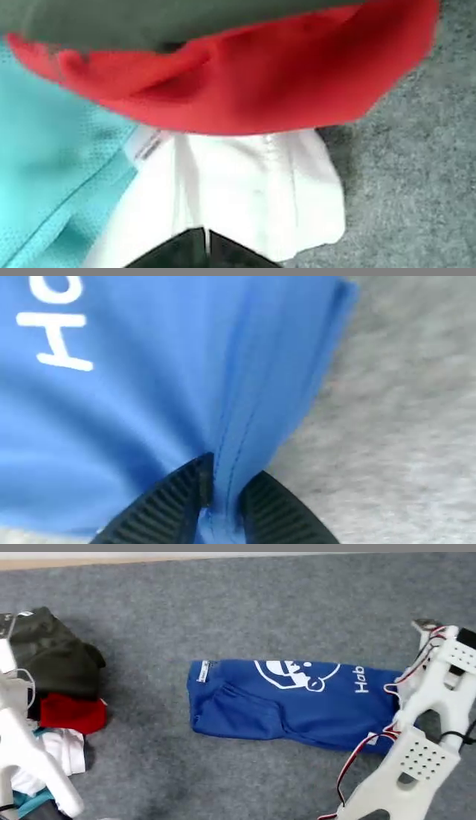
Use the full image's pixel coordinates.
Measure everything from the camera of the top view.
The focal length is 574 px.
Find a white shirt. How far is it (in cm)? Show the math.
Location: (243, 190)
Endpoints: (115, 211), (338, 180)
Apparent span = √((338 − 115)² + (211 − 180)²) = 225 px
True span ≈ 7.7 cm
Depth = focal length × true span ÷ apparent span = 574 × 7.7 ÷ 225 = 19.6 cm
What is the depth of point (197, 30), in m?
0.104
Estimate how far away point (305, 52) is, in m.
0.171
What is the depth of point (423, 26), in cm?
18.5
